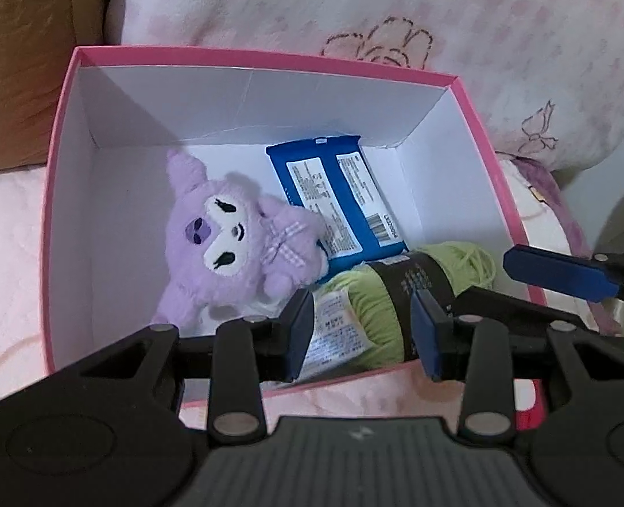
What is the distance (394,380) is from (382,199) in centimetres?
15.7

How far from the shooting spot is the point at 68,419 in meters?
0.060

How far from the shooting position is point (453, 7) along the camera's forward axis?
26.8 centimetres

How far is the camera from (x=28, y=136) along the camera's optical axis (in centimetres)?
24.7

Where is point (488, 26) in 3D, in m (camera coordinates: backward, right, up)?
(-0.285, 0.138, 0.179)

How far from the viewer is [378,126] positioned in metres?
0.356

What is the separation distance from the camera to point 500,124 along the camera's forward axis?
14.65 inches

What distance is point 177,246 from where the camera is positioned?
0.238 meters

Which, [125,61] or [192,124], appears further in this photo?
[192,124]

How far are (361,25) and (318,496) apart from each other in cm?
29.1

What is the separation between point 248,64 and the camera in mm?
259

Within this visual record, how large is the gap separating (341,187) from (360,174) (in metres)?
0.023

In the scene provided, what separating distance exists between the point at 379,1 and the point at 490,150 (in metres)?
0.134

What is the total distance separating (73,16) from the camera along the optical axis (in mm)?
206

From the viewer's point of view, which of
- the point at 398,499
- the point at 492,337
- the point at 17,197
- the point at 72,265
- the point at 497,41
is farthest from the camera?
the point at 497,41

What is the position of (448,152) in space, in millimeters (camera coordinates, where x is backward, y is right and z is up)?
(-329, 110, 81)

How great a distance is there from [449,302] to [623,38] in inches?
12.52

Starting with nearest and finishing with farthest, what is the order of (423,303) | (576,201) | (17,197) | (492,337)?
(492,337) < (423,303) < (17,197) < (576,201)

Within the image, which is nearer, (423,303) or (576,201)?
(423,303)

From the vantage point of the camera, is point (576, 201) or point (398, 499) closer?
point (398, 499)

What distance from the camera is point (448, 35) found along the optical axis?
29.2 centimetres

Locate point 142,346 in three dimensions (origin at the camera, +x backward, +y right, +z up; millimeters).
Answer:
(-89, -38, -21)

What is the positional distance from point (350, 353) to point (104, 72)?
0.758ft
